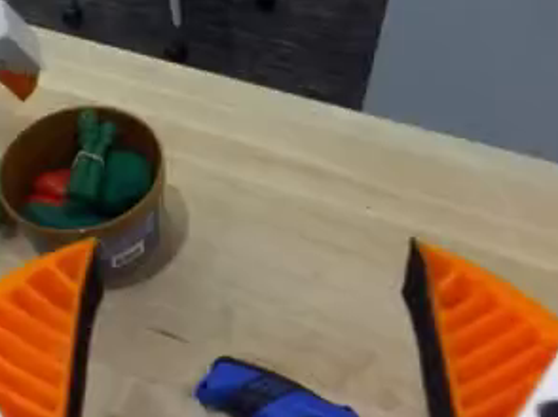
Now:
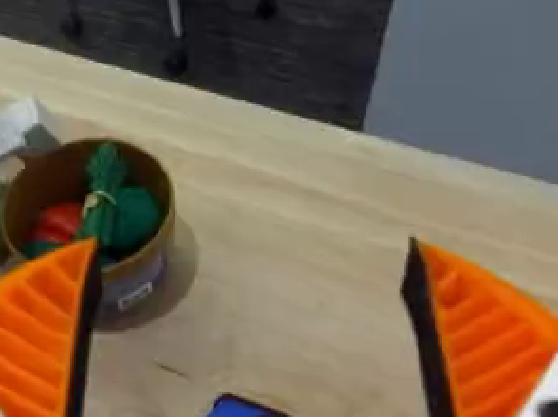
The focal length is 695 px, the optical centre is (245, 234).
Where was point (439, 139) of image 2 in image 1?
[436, 126]
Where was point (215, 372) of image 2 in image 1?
[212, 337]
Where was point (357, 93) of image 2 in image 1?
[355, 80]
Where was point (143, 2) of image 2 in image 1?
out of view
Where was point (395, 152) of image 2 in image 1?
[389, 129]
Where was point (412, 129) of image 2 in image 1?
[410, 117]
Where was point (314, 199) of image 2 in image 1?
[309, 174]
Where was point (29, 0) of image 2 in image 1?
out of view
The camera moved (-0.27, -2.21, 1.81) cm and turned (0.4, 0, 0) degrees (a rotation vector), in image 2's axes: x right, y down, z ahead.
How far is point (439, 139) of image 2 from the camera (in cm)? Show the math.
Same point in image 1: (436, 126)
Lens distortion: small
With the camera's turn undone = (436, 126) rotated by (-0.4, 0, 0) degrees = (436, 131)
Shift in y = 131 − 139 = -8 px, too small to triangulate
Depth by eye ≈ 161.6 cm
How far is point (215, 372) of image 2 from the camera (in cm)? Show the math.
Same point in image 1: (212, 337)
Lens distortion: small
With the camera's turn undone = (212, 337) rotated by (-0.4, 0, 0) degrees = (212, 342)
Shift in y = 342 − 372 = -30 px
Pixels from centre = 342 − 234 = 108 px
Depth = (focal length × move down − pixels from centre × move ahead) / shift = (695 × (-2.21) − 108 × 1.81) / (-30) = (-1535.95 − 195.48) / (-30) = -1731.43 / (-30) = 57.7 cm
